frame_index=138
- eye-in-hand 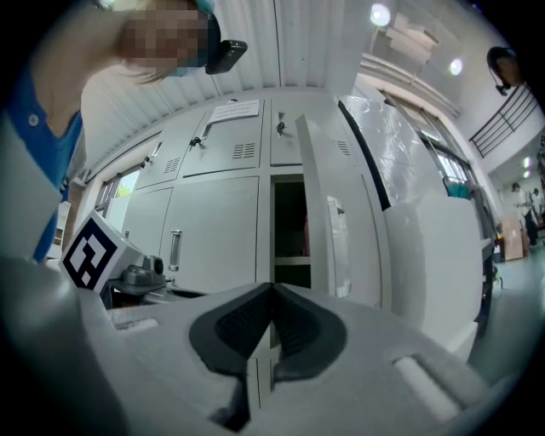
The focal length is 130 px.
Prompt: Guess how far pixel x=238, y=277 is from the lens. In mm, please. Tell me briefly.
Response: The depth is 264 mm.

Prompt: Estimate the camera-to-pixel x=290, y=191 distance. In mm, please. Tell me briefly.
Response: The depth is 378 mm.

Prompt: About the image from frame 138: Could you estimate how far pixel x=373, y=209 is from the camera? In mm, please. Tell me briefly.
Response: Approximately 281 mm.

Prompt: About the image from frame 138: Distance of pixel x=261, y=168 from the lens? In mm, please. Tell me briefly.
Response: It's about 342 mm away.

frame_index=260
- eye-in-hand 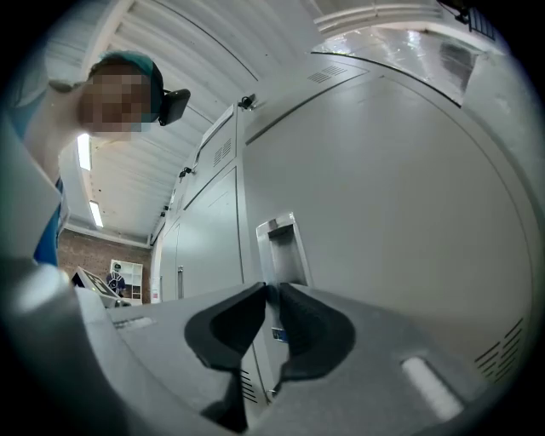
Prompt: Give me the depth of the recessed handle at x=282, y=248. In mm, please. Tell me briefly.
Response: I'd say 123 mm.

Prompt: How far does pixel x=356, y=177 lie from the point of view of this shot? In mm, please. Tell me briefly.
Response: The depth is 102 mm.

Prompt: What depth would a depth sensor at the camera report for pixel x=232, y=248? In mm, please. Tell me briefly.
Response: The camera is 173 mm from pixel x=232, y=248.

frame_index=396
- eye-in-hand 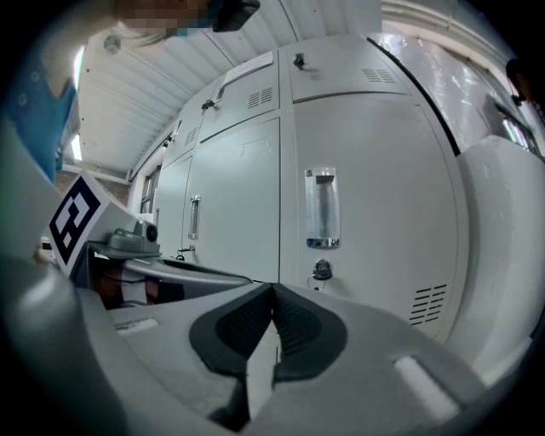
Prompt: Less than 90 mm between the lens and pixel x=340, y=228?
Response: no

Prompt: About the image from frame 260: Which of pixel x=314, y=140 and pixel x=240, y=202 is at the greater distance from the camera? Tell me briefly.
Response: It's pixel x=240, y=202.

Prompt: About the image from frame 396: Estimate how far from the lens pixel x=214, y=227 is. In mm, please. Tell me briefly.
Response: Close to 262 mm.

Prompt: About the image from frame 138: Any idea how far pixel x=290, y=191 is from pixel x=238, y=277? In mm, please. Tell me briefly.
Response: Just about 272 mm.

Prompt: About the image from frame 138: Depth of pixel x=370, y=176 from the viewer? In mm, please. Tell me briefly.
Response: It's about 308 mm away.

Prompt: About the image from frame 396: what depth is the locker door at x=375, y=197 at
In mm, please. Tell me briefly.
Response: Around 151 mm.

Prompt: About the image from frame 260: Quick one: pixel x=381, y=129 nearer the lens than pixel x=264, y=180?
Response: yes

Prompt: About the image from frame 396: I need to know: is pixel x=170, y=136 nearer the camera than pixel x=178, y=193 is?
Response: no

